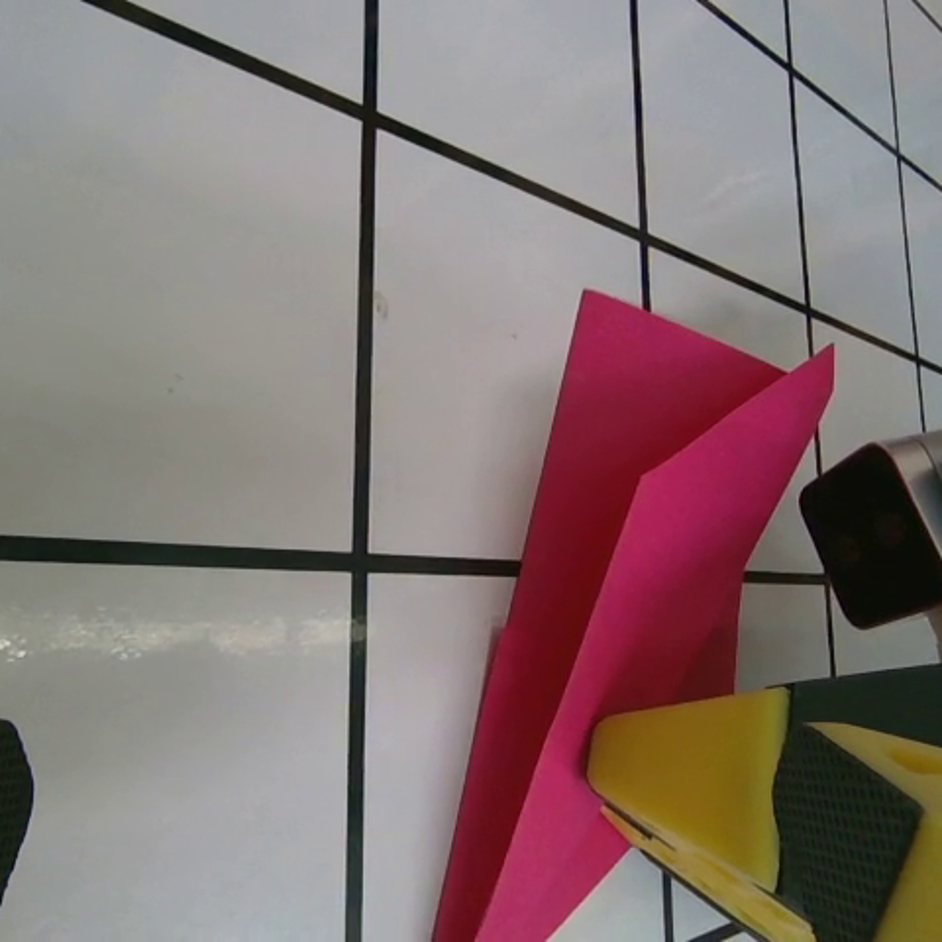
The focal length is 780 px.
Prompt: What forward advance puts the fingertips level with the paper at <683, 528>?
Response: 9.3 centimeters

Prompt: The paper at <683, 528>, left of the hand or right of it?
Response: right

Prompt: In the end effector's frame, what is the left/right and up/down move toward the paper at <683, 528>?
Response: right 6.9 centimeters; down 2.2 centimeters

